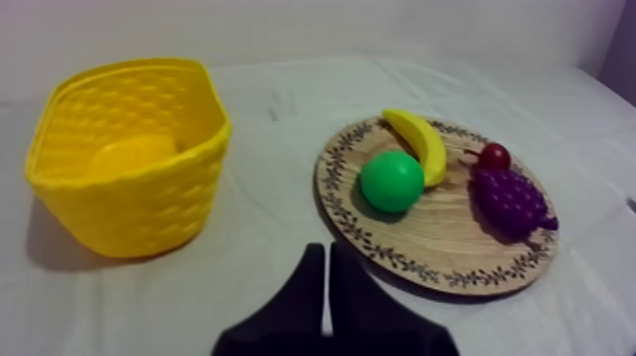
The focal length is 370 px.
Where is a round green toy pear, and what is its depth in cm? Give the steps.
Position in the image: (392, 174)
Endpoints: (361, 182), (423, 182)
Apparent size = 423 - 361 = 62 px
Actual size: about 6.7 cm
Distance from the camera = focal length * actual size / apparent size = 370 * 6.7 / 62 = 40.0 cm
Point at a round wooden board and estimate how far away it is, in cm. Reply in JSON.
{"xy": [435, 243], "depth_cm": 37.3}
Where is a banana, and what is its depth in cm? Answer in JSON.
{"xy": [412, 126], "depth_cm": 49.1}
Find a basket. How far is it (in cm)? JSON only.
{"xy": [129, 146], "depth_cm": 44.0}
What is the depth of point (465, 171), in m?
0.483
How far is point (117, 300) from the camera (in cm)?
28.1
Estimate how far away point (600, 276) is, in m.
0.352
